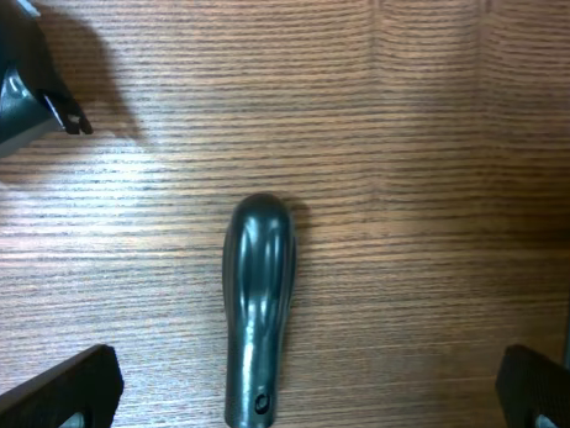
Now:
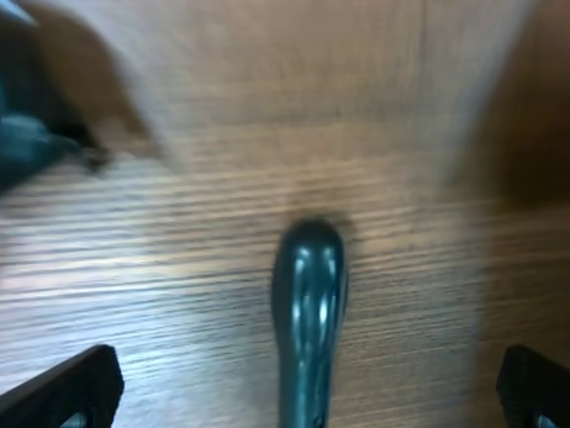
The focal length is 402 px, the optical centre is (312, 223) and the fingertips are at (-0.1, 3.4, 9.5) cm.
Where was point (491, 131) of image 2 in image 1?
[439, 128]
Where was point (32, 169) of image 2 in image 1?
[22, 124]
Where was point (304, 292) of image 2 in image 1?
[251, 263]
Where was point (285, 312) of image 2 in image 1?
[232, 283]
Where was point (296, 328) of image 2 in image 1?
[242, 300]
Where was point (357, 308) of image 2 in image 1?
[311, 295]
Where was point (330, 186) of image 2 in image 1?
[287, 172]
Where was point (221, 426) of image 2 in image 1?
[174, 410]
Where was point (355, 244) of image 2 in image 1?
[308, 230]
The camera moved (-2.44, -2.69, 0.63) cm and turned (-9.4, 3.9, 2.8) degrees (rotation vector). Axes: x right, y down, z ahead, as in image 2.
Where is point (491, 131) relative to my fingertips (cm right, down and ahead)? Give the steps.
Same point in image 1: (439, 128)
Lens distortion: small
Corrected for the turn = (439, 128) rotated by (9.4, -3.9, -2.8) degrees = (409, 52)
Shift in x = 409 - 491 = -82 px
Pixels from centre = 409 - 312 = 97 px
Depth = (focal length * move right - pixels from centre * move ahead) / shift = (402 * (-2.44) - 97 * 0.63) / (-82) = (-980.88 - 61.11) / (-82) = -1041.99 / (-82) = 12.7 cm
Right of the camera = (x - centre x) * depth / focal length = (491 - 312) * 12.7 / 402 = 5.7 cm
Down from the camera = (y - centre y) * depth / focal length = (131 - 223) * 12.7 / 402 = -2.9 cm
Offset = (right, down, depth) - fingertips = (5.7, -2.9, 12.7) - (-0.1, 3.4, 9.5) = (5.8, -6.3, 3.2) cm
Would the fingertips close on that exact spot? no
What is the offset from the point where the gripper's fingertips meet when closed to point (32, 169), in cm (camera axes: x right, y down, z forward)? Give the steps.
Same point in image 1: (22, 124)
Lens distortion: small
Corrected for the turn = (22, 124) rotated by (9.4, -3.9, -2.8) degrees = (-47, 60)
Shift in y = 60 - 169 = -109 px
Pixels from centre = 60 - 223 = -163 px
Depth = (focal length * move down - pixels from centre * move ahead) / shift = (402 * (-2.69) - (-163) * 0.63) / (-109) = (-1081.38 - (-102.69)) / (-109) = -978.69 / (-109) = 9.0 cm
Right of the camera = (x - centre x) * depth / focal length = (32 - 312) * 9.0 / 402 = -6.3 cm
Down from the camera = (y - centre y) * depth / focal length = (169 - 223) * 9.0 / 402 = -1.2 cm
Offset = (right, down, depth) - fingertips = (-6.3, -1.2, 9.0) - (-0.1, 3.4, 9.5) = (-6.2, -4.6, -0.5) cm
Would the fingertips close on that exact spot? no
